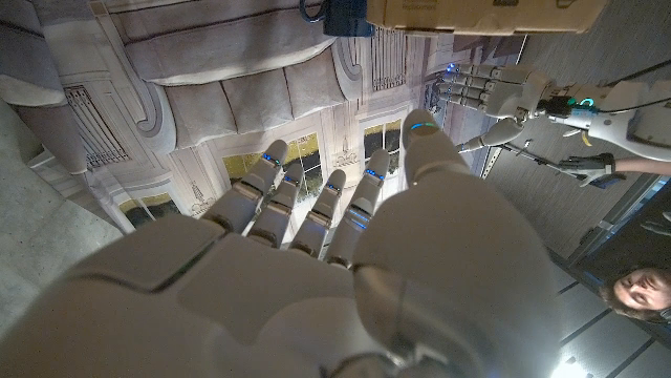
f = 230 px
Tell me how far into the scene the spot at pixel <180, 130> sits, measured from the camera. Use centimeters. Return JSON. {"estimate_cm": 68.6}
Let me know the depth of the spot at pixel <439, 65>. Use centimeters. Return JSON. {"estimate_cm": 87.6}
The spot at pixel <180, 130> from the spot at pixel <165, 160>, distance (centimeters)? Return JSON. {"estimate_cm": 9.9}
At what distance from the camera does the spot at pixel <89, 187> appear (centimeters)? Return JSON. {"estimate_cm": 65.1}
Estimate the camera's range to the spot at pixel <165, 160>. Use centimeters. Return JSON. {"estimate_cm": 70.3}
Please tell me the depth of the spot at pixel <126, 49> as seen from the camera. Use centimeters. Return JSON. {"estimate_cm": 55.2}
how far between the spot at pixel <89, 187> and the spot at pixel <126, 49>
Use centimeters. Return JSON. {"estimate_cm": 36.8}
